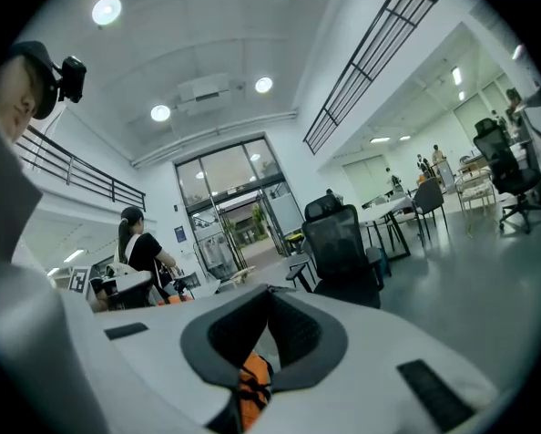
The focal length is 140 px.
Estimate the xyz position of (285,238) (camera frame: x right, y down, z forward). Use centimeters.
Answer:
(49.1, 69.8, 442.7)

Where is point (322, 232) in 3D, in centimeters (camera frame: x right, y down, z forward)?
(47.2, 13.5, 119.1)

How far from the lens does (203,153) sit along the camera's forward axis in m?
4.498

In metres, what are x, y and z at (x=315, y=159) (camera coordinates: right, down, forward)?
(1.600, -2.049, 4.546)

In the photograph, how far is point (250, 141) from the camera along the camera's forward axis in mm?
4933

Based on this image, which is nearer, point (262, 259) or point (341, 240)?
point (341, 240)

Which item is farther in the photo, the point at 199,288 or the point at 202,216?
the point at 202,216

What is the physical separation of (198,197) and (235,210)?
1354mm

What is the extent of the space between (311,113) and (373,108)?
232.2 centimetres

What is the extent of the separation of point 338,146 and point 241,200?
136.43 inches

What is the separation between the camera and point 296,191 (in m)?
4.418

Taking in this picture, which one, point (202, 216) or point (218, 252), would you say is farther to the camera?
point (202, 216)

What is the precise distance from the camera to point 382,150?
4860mm

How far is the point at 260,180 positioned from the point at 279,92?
3.339 metres

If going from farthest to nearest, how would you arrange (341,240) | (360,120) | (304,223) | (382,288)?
(360,120), (304,223), (341,240), (382,288)

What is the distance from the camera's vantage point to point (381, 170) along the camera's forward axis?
512.0 centimetres

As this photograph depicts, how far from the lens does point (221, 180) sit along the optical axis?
4482mm

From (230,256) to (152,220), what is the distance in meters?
2.705

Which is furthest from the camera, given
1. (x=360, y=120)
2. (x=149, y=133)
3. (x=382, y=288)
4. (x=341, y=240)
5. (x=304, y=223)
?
(x=149, y=133)

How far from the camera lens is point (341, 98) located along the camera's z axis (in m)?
2.621

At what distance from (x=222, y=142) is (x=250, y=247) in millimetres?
3914

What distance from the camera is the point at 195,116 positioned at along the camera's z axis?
3.777 m

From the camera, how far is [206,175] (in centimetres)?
443.8
